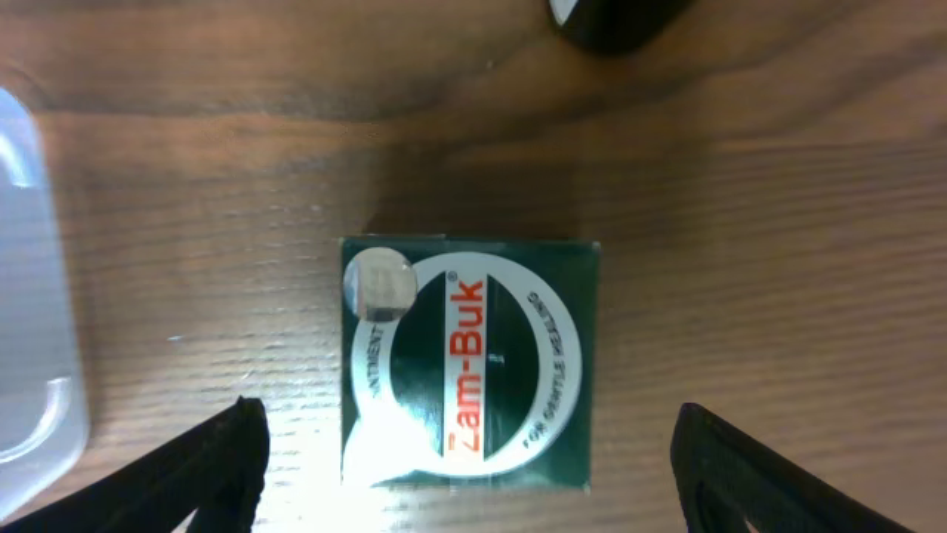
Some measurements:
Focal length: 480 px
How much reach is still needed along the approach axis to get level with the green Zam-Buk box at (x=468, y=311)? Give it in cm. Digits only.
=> 2.8
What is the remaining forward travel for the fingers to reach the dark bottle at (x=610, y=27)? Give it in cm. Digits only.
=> 7.7
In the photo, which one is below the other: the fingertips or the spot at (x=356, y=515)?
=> the spot at (x=356, y=515)
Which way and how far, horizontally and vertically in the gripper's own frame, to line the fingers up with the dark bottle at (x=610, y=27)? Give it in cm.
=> 3.9 to the right, 7.6 up
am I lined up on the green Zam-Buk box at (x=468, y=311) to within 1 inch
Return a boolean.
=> true
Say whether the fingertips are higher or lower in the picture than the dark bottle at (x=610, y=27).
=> lower
